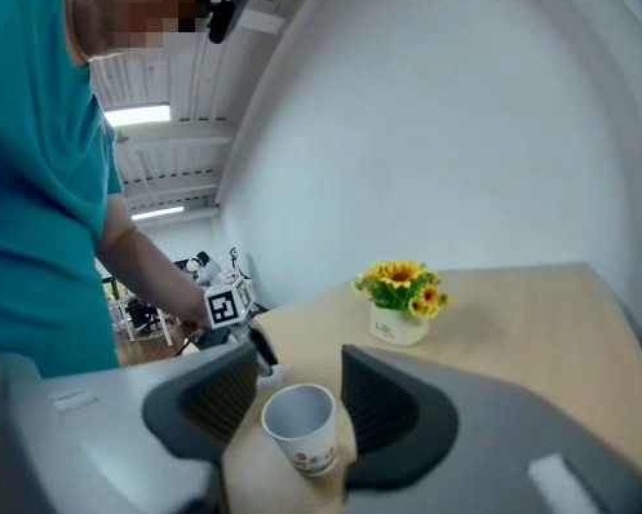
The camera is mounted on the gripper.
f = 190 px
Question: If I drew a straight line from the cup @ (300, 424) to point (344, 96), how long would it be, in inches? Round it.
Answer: About 51in.

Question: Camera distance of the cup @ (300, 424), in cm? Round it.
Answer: It's about 17cm away.

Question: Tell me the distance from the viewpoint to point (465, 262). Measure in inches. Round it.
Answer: Point (465, 262) sits about 27in away.

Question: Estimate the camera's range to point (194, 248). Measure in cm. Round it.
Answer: 430cm, roughly.

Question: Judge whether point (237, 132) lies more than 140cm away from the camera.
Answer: yes

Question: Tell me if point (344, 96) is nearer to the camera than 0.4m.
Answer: no

